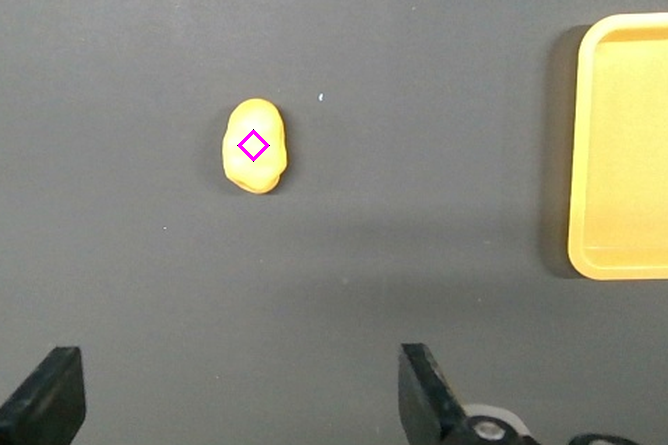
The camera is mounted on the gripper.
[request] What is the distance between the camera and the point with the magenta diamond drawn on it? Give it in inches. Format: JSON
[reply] {"result_in": 20.4}
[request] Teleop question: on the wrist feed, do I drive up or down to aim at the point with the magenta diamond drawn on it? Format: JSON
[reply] {"result": "up"}
